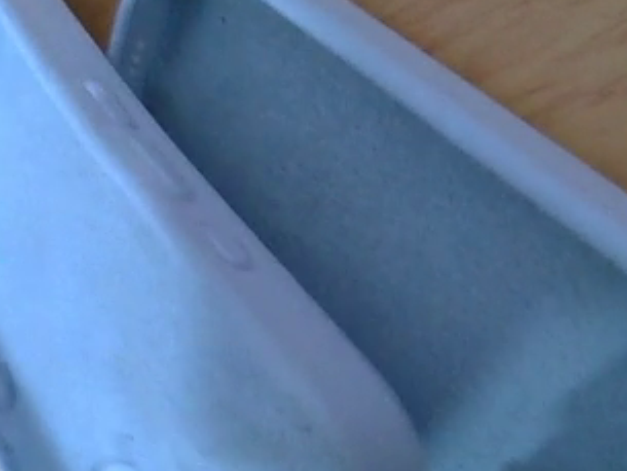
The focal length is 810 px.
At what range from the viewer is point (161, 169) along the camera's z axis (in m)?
0.095

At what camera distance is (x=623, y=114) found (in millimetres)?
86

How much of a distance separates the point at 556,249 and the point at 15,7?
79 millimetres

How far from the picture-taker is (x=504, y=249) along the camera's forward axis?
94 mm

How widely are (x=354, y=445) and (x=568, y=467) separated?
0.031 m

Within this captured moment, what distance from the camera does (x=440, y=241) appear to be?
3.91 inches

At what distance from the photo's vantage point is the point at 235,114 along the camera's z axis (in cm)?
11.7

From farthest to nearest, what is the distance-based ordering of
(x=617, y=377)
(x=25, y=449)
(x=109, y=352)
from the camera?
1. (x=25, y=449)
2. (x=109, y=352)
3. (x=617, y=377)

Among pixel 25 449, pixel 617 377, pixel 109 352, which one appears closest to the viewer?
pixel 617 377

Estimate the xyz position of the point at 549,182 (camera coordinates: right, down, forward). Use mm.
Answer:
(23, -5, 79)

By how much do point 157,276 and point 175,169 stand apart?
1.9cm

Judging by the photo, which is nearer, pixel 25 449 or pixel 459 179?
pixel 459 179

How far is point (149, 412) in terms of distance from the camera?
11.6 cm

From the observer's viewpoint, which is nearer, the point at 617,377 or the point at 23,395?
the point at 617,377

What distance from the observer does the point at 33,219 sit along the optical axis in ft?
0.440

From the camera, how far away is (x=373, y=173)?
10.4 centimetres

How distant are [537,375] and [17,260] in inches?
3.62

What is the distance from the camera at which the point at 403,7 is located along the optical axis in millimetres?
101

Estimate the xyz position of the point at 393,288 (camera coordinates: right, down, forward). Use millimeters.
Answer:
(10, 7, 104)

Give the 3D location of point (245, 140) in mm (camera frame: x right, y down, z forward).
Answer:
(-10, -13, 116)

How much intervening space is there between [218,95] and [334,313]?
0.118 ft

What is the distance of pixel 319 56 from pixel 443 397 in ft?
0.154

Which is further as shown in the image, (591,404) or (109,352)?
(109,352)
